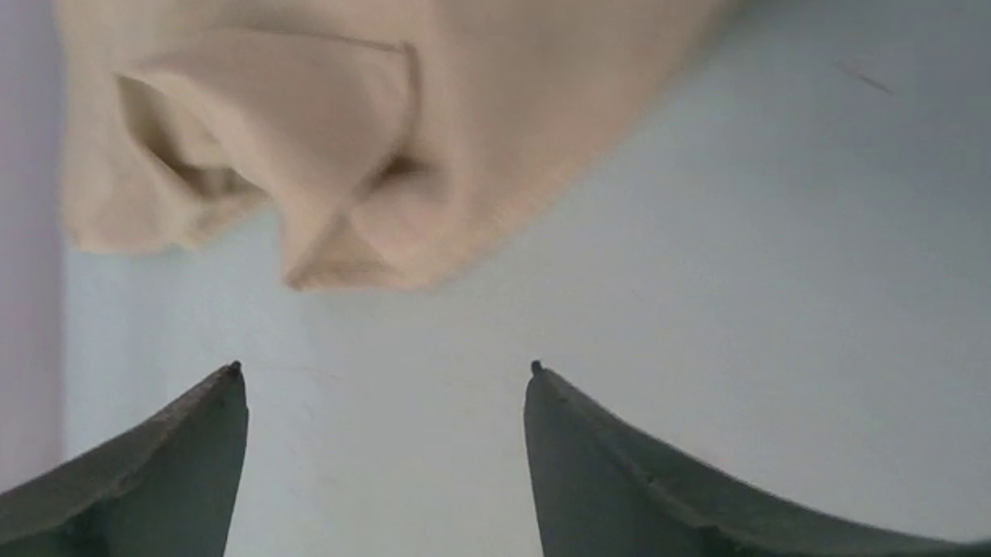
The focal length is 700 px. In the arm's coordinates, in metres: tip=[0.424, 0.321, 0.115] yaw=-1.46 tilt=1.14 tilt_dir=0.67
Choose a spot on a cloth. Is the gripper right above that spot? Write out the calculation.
Cloth: pixel (369, 70)
Spot straight below the gripper: (623, 355)
Gap right in the image ~ -0.115 m
Gap up in the image ~ 0.113 m
Image right, in the arm's axes = (cos(yaw), sin(yaw)) = (cos(-1.46), sin(-1.46)) = (0.111, -0.994)
Image up, in the arm's axes = (-sin(yaw), cos(yaw)) = (0.994, 0.111)
Move = gap right * image right + gap up * image up = -0.115 * (0.111, -0.994) + 0.113 * (0.994, 0.111) = (0.100, 0.127) m
Goal = tip + move = (0.424, 0.321) + (0.100, 0.127) = (0.524, 0.448) m
Length of the move = sqrt(0.100**2 + 0.127**2) = 0.162 m
Lined up (within 0.02 m)? 0.162 >= 0.02, so no
